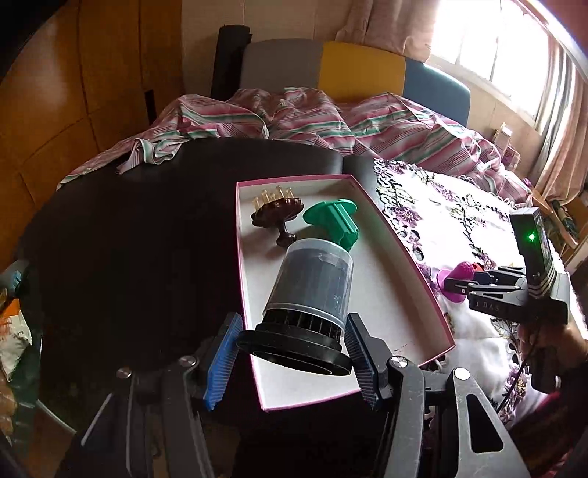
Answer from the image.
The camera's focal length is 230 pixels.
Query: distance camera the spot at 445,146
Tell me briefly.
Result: The camera sees the spot at 445,146 at a depth of 0.54 m.
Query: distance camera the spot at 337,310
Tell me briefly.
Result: The camera sees the spot at 337,310 at a depth of 0.10 m.
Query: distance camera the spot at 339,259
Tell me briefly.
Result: The camera sees the spot at 339,259 at a depth of 0.12 m.
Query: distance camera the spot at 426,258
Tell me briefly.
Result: The camera sees the spot at 426,258 at a depth of 0.29 m.
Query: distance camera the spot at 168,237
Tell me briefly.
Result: The camera sees the spot at 168,237 at a depth of 0.29 m.
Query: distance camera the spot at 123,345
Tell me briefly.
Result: The camera sees the spot at 123,345 at a depth of 0.19 m.
